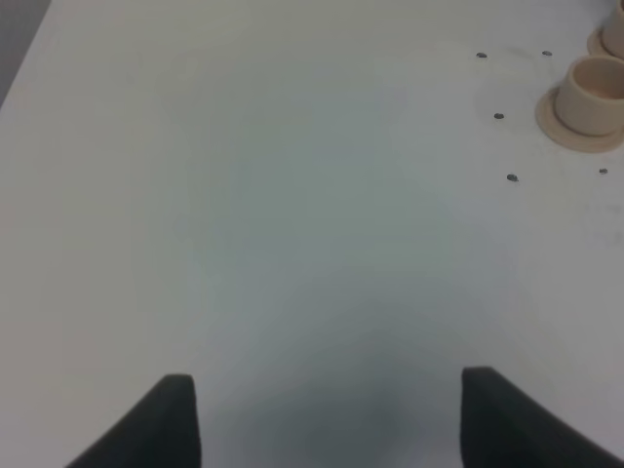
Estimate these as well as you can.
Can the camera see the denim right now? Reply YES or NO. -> NO
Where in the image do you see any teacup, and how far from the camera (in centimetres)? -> column 591, row 97, 36.4 centimeters
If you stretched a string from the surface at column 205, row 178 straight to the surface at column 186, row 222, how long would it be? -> 3.7 centimeters
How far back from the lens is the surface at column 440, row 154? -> 39.3 centimeters
